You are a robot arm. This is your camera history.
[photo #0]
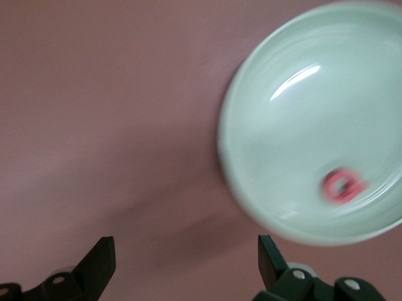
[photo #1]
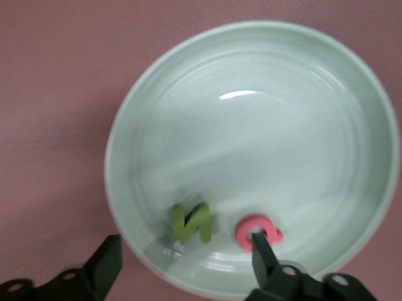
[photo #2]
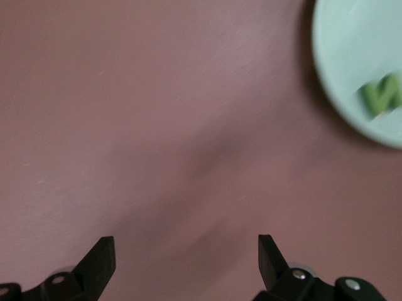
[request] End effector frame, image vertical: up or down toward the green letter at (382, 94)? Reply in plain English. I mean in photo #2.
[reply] For the jaws to point directly at the green letter at (382, 94), the camera frame direction is up.
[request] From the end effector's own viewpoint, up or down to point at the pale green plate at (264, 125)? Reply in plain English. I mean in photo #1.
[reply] From the wrist cam's viewpoint, getting the tool on the pale green plate at (264, 125) means going up.
